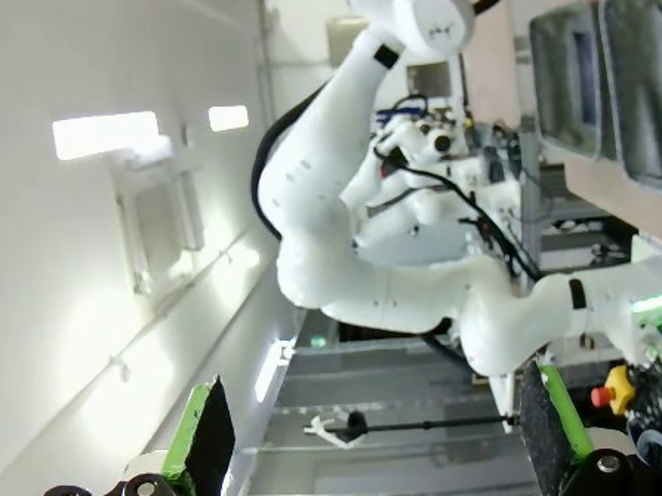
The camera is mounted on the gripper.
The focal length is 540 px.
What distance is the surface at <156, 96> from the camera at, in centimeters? About 322.4cm
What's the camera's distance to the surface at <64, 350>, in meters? About 2.108m
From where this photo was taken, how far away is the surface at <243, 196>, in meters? About 4.789m
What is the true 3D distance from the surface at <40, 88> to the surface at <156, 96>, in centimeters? About 119.0cm
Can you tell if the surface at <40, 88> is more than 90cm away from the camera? Yes
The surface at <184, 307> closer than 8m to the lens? Yes
